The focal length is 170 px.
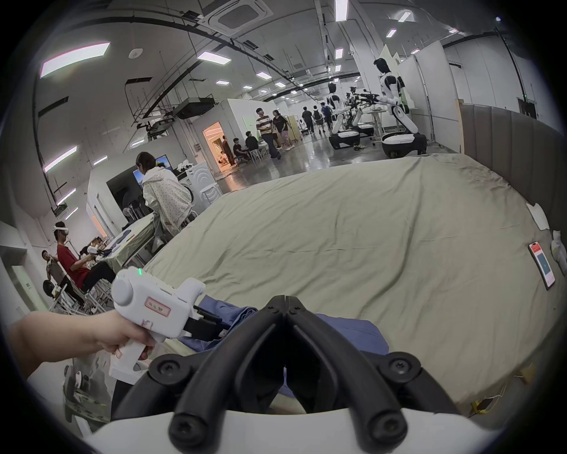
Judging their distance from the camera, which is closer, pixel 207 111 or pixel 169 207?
pixel 169 207

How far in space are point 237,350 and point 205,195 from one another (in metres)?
2.761

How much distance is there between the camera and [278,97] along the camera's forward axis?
21.026ft

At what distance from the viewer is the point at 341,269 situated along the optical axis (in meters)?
0.373

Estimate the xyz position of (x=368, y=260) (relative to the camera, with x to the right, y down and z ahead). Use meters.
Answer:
(0.203, 0.079, 0.364)

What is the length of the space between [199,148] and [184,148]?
77.0cm

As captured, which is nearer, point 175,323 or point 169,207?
point 175,323

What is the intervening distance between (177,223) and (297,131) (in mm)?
7179

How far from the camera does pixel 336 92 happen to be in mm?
2928

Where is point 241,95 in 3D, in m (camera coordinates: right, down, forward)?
(-2.066, -6.437, 6.450)

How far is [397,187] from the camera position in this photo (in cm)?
57.7

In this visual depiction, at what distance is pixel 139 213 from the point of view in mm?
4966

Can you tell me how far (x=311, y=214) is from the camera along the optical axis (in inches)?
24.81

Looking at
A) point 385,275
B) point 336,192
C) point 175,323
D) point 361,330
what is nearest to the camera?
point 175,323

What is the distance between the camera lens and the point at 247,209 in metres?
0.894

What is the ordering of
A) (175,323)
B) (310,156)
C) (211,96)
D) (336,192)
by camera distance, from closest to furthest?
(175,323), (336,192), (310,156), (211,96)

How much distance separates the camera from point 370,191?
62.2cm

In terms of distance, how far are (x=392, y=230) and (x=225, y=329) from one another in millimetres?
477

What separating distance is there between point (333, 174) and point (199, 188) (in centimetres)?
245.9

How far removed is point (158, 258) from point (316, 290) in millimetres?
940

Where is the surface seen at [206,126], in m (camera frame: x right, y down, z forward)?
(-3.587, -4.684, 6.410)

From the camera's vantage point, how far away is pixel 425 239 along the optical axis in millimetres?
334

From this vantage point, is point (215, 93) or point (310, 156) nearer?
point (310, 156)
